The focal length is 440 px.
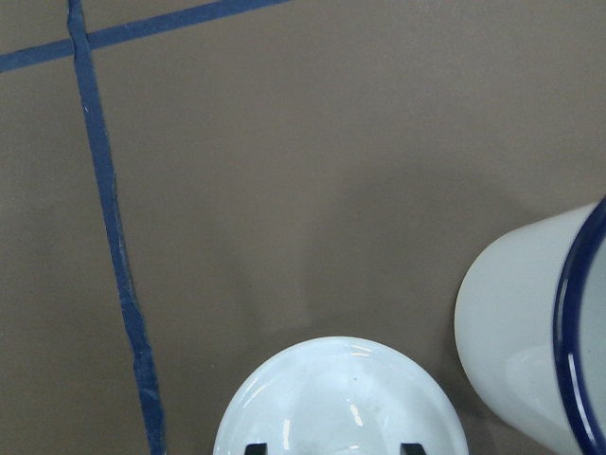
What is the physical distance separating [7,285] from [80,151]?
7.4cm

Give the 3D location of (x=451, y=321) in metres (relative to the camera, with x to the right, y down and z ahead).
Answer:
(0.070, 0.043, 0.208)

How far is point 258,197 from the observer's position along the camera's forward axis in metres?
0.22

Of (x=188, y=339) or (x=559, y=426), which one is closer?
(x=559, y=426)

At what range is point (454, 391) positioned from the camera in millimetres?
203

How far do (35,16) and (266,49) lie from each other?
125 millimetres

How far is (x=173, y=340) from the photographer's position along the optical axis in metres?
0.21

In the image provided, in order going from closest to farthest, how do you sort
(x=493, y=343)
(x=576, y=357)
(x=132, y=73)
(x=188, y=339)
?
(x=576, y=357), (x=493, y=343), (x=188, y=339), (x=132, y=73)

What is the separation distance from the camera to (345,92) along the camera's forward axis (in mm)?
226

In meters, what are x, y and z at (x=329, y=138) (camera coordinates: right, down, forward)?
(0.013, -0.046, 0.222)

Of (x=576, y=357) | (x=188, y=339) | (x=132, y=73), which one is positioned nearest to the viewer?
(x=576, y=357)

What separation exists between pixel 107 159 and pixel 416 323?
17.1 cm

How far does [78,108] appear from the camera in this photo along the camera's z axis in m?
0.22

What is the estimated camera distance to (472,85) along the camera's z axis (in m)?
0.23

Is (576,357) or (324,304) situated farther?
(324,304)

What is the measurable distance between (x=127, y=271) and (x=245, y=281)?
5.7 centimetres

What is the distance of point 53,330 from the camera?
207 mm

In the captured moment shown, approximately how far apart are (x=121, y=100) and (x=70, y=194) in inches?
2.14

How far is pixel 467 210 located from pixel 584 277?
0.11 m

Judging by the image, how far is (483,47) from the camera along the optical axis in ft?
0.75

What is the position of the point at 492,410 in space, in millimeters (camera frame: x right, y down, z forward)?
(84, 81, 196)

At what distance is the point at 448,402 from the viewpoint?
7.55 inches
